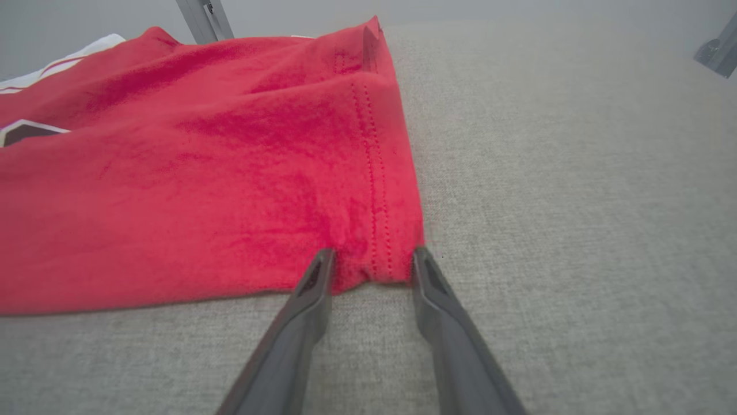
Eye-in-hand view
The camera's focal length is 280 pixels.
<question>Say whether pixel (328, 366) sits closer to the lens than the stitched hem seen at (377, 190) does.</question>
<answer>Yep</answer>
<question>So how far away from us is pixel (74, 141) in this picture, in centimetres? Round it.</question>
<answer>13</answer>
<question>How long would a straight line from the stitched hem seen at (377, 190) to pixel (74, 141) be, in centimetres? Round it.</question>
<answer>15</answer>
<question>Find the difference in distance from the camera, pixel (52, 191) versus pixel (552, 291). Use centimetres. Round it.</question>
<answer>3</answer>
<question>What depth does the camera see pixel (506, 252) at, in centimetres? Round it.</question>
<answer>10</answer>
